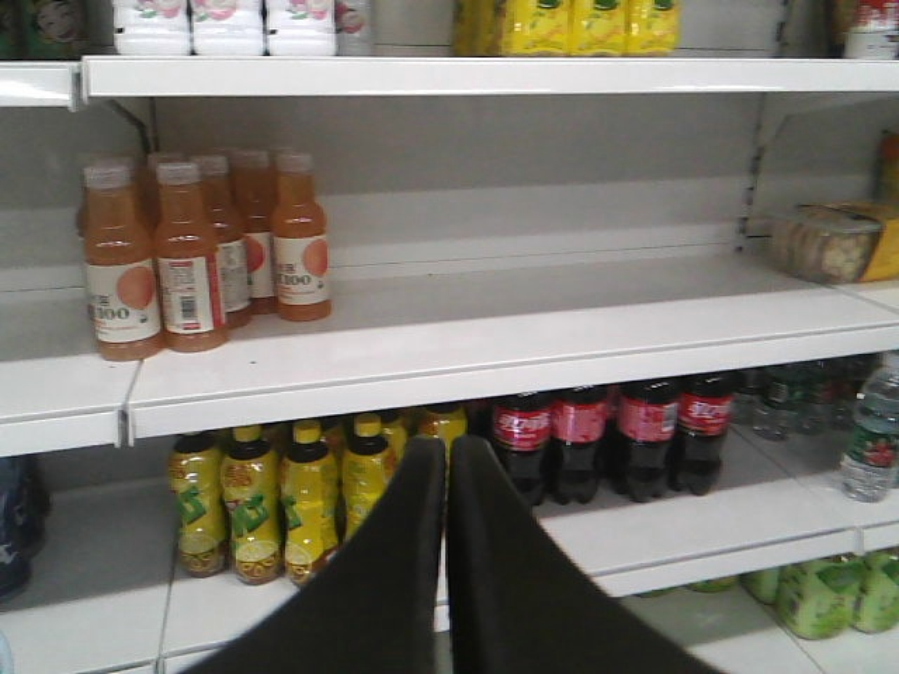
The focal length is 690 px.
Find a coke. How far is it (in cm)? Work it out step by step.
Location: (704, 410)
Edge pixels: (678, 427), (725, 436)
Apparent size = √((725 − 678)² + (436 − 427)²) = 48 px
Actual size ≈ 6.9 cm
Depth = focal length × actual size / apparent size = 690 × 6.9 / 48 = 99.2 cm
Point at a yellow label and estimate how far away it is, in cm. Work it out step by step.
Location: (597, 20)
Edge pixels: (569, 28), (624, 28)
Apparent size = 624 − 569 = 55 px
Actual size ≈ 6.0 cm
Depth = focal length × actual size / apparent size = 690 × 6.0 / 55 = 75.3 cm
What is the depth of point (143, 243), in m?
0.707
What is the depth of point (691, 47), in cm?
101.3
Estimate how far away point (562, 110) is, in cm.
100.3
